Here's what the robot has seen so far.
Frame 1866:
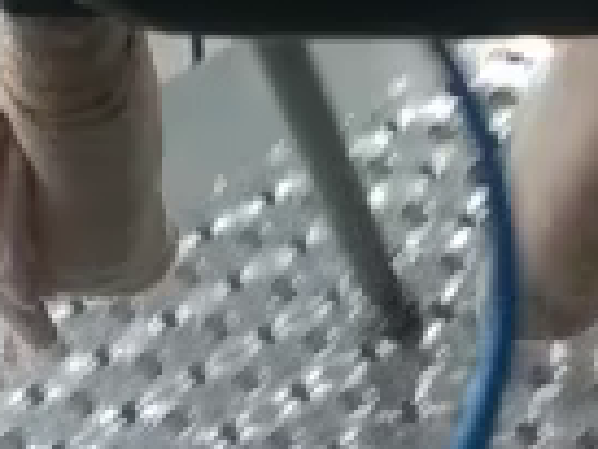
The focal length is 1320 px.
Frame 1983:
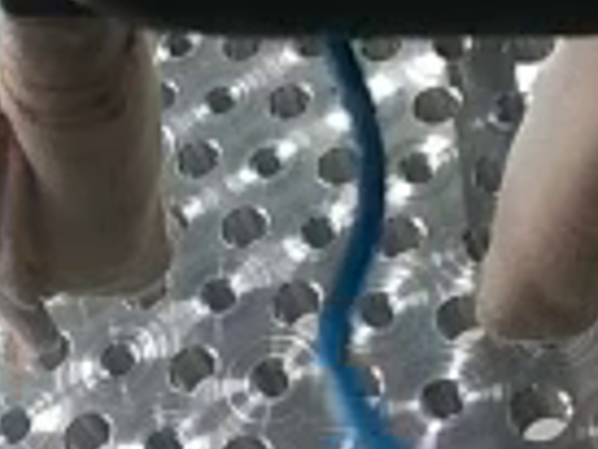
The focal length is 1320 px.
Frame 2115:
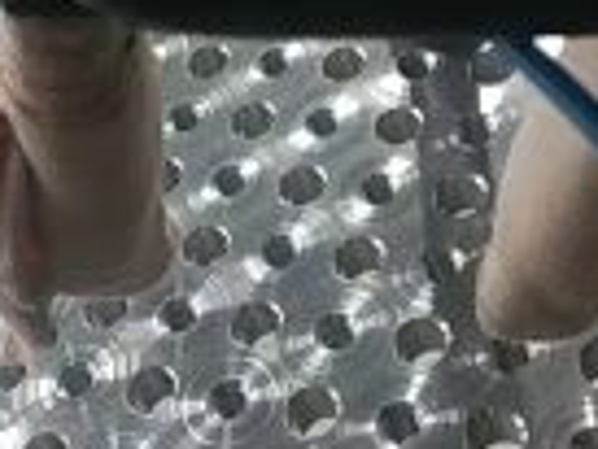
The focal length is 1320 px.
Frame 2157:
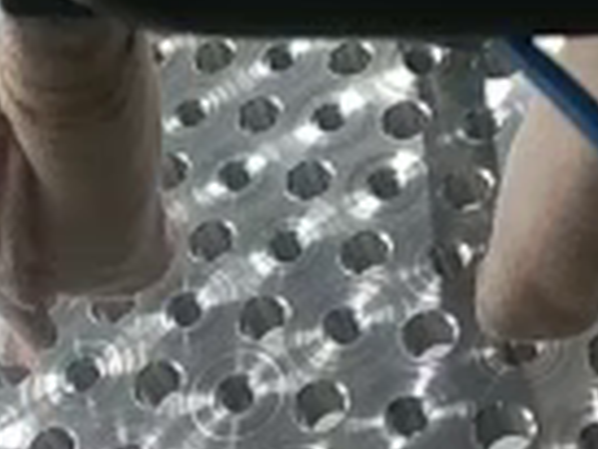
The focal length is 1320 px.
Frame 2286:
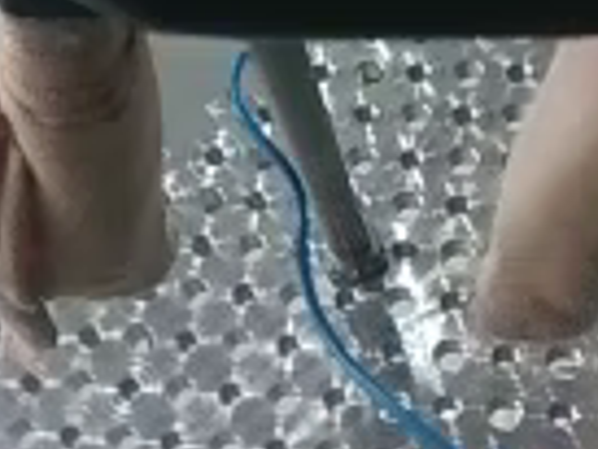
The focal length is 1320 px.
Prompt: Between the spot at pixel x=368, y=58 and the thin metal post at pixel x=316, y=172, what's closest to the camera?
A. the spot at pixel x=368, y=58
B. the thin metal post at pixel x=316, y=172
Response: B. the thin metal post at pixel x=316, y=172

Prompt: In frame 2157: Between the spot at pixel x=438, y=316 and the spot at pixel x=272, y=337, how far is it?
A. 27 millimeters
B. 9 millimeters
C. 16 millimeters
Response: A. 27 millimeters

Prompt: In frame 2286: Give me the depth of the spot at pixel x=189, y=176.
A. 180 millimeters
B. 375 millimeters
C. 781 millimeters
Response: B. 375 millimeters

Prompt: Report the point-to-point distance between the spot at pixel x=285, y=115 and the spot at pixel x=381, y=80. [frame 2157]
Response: 18 millimeters

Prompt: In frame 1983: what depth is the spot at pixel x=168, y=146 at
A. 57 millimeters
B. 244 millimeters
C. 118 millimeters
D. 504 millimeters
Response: B. 244 millimeters

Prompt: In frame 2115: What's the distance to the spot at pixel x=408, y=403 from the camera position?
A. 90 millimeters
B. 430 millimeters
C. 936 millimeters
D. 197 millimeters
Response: D. 197 millimeters

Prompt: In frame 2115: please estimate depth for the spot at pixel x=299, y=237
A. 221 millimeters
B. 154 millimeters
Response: A. 221 millimeters

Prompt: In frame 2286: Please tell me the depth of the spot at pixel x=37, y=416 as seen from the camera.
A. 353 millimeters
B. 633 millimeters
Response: A. 353 millimeters

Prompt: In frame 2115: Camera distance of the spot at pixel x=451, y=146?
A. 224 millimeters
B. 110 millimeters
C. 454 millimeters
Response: A. 224 millimeters

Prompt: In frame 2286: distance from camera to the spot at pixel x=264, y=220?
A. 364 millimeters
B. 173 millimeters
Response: A. 364 millimeters

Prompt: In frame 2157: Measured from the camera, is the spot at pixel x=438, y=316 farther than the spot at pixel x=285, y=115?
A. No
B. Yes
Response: A. No

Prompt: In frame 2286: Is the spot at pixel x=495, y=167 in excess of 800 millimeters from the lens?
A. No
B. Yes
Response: A. No

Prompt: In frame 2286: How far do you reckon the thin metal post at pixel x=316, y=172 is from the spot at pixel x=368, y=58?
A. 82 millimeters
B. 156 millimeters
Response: A. 82 millimeters

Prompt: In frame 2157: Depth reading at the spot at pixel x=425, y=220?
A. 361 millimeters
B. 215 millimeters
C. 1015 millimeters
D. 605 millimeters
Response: B. 215 millimeters

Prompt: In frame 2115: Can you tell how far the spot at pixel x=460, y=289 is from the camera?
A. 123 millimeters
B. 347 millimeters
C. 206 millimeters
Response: C. 206 millimeters

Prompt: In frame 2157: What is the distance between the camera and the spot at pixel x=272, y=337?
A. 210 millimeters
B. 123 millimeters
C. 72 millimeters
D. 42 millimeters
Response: A. 210 millimeters

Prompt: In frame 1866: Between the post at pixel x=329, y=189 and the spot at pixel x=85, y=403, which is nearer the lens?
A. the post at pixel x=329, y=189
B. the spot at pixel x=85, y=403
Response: A. the post at pixel x=329, y=189

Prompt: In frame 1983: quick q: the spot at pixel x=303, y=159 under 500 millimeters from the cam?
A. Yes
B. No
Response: A. Yes

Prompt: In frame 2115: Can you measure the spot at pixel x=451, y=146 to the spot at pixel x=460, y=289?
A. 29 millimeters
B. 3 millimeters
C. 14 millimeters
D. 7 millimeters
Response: A. 29 millimeters

